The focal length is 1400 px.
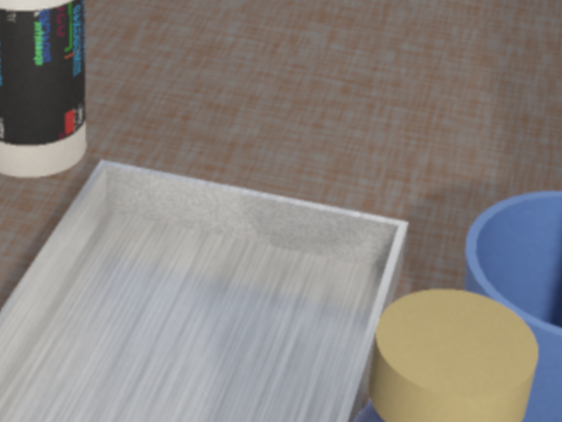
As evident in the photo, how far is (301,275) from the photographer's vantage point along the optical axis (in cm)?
52.8

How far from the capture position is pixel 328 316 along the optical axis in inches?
20.05

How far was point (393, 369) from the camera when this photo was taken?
250 millimetres

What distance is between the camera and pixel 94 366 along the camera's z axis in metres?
0.479

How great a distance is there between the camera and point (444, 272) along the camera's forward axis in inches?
21.29

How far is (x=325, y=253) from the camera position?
0.537 m
